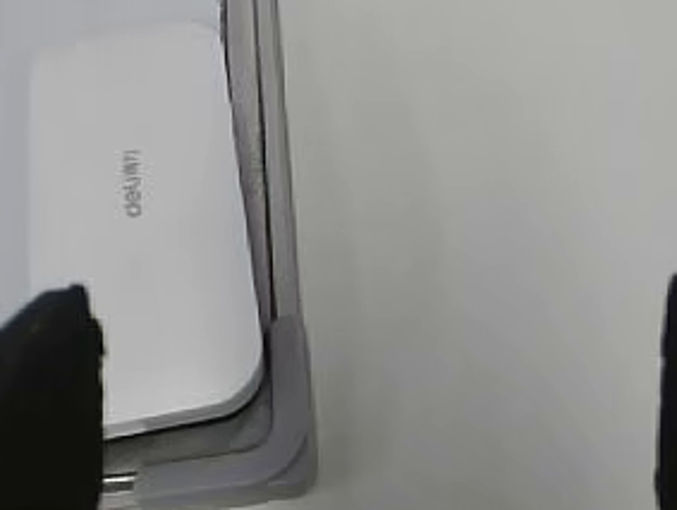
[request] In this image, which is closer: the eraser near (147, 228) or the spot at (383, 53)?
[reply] eraser near (147, 228)
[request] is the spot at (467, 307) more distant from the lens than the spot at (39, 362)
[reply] Yes.
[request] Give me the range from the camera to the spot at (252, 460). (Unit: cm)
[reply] 32
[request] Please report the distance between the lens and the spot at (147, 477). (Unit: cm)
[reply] 32
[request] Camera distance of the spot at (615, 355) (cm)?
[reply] 35
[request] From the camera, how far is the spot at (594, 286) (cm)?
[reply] 36
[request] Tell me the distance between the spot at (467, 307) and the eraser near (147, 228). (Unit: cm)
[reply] 10
